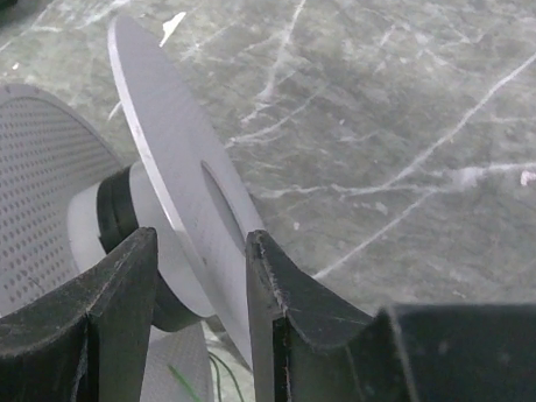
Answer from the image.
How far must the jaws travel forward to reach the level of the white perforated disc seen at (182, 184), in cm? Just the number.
3.1
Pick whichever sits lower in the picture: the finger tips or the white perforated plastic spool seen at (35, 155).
The finger tips
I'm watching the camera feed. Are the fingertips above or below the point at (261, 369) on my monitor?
Above
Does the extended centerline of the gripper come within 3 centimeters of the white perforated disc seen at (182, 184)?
Yes
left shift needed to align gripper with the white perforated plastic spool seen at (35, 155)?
Yes
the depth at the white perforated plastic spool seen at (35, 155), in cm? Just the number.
21.9
